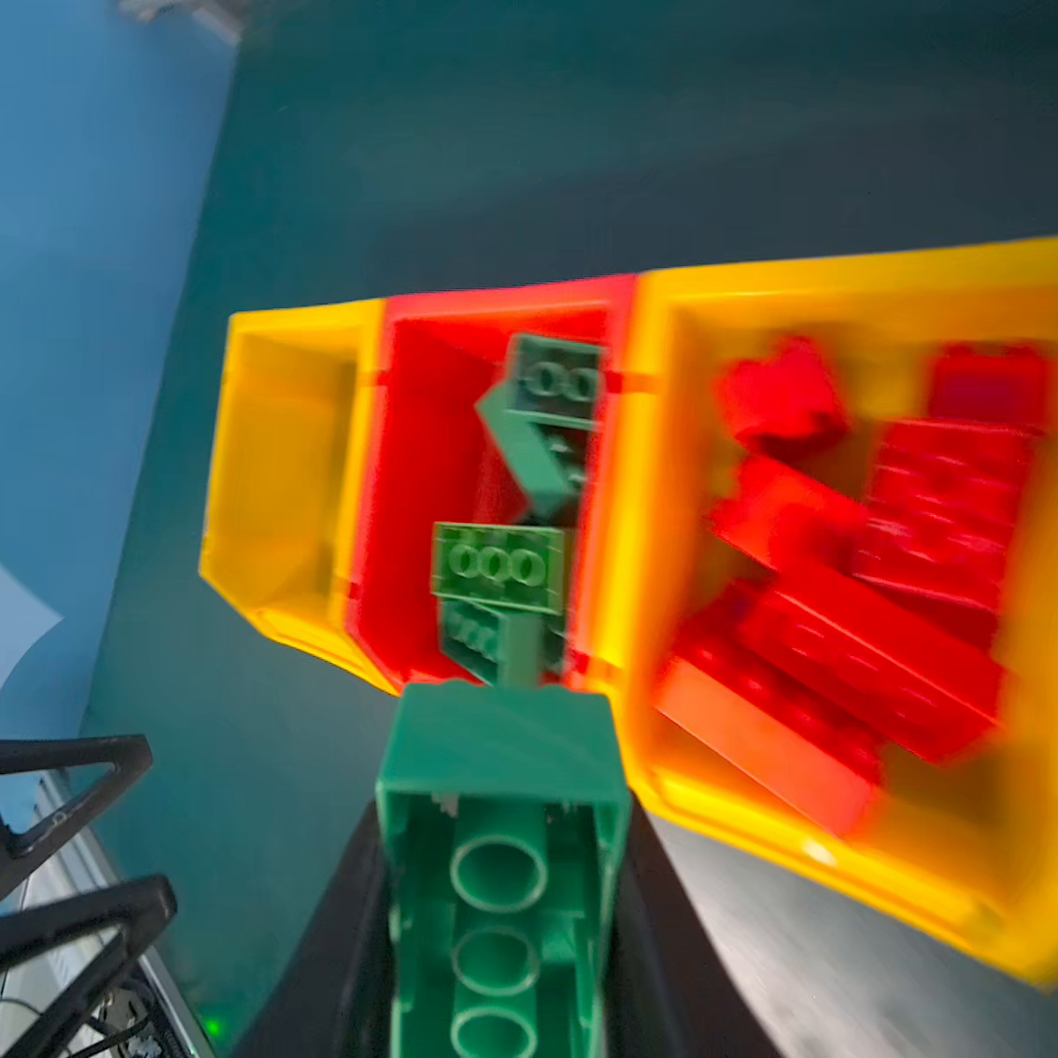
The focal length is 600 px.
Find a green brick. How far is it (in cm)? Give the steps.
Position in the image: (500, 805)
Edge pixels: (387, 867), (621, 867)
Size in pixels = 621 - 387 = 234 px
Real size ~ 2.9 cm
Depth = focal length * real size / size in pixels = 600 * 2.9 / 234 = 7.4 cm
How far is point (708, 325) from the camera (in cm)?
19.2
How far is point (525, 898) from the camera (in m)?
0.074
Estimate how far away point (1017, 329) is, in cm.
16.4
